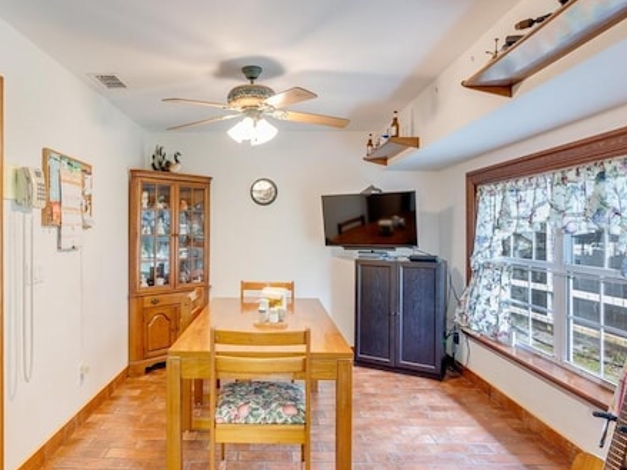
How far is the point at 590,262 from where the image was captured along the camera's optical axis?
281 centimetres

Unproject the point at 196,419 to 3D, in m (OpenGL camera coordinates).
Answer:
(-0.76, -1.19, -2.58)

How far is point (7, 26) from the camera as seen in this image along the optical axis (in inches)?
78.4

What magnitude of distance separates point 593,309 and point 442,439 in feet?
4.03

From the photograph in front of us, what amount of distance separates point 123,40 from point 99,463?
2457 mm

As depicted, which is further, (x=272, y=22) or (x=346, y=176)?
(x=346, y=176)

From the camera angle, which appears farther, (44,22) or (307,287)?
(307,287)

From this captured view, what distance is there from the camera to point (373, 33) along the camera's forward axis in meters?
2.35

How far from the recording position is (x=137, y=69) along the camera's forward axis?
2.64m

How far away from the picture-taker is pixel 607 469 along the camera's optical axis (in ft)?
4.96

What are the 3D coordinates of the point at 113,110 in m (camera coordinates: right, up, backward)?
(-1.74, 1.08, -3.41)

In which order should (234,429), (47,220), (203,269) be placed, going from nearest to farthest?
(234,429) < (47,220) < (203,269)

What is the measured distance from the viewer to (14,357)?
200 centimetres

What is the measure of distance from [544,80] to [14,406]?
3.01 meters

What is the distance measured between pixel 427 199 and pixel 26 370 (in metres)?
4.00

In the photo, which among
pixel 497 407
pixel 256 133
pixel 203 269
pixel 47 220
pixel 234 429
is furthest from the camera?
pixel 203 269

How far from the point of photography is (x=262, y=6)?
199 cm

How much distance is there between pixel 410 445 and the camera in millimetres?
2727

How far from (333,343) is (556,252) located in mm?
1831

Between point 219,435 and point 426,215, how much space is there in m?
3.44

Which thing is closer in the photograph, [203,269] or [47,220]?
[47,220]

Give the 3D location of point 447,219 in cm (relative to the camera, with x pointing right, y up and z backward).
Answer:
(135, 16, -452)

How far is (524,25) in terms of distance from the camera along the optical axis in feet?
6.05
